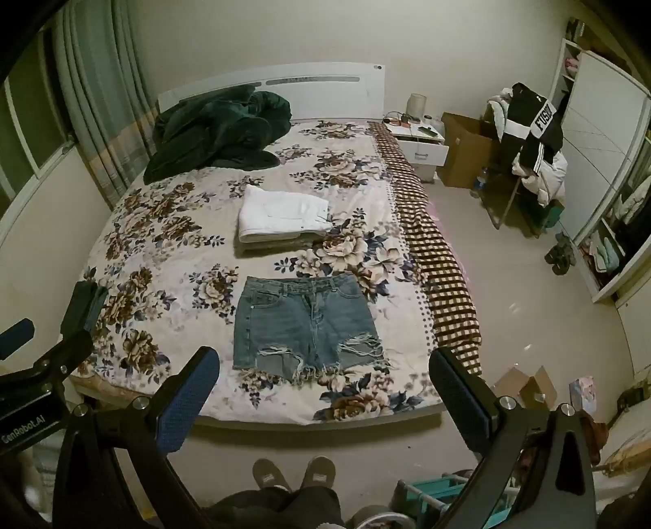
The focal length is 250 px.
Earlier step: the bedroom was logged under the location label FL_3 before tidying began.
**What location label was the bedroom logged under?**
The bedroom was logged under the label FL_3.

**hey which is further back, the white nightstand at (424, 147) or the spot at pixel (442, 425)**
the white nightstand at (424, 147)

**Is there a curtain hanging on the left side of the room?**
Yes, there is.

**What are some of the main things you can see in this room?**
Bed, denim shorts, folded white cloth, nightstand, curtain, chair, cardboard boxes

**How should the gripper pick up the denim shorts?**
Grasp them firmly by the thick waistband and lift slowly, keeping clear of the frayed hems so they don't snag.

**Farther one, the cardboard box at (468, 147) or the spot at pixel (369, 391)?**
the cardboard box at (468, 147)

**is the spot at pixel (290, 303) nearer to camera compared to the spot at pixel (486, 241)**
yes

